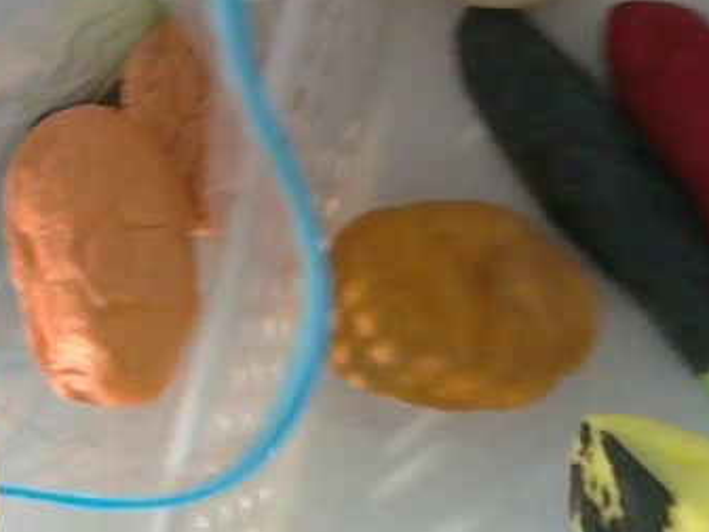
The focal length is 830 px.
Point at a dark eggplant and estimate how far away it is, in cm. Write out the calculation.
Position in the image: (593, 186)
Opposite edges: (592, 259), (683, 187)
Span in pixels = √((683 - 592)² + (259 - 187)²) = 116 px
True span ≈ 3.4 cm
Depth = focal length × true span / span in pixels = 830 × 3.4 / 116 = 24.3 cm
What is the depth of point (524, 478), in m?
0.27
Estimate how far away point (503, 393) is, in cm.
24.0
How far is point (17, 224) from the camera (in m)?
0.25
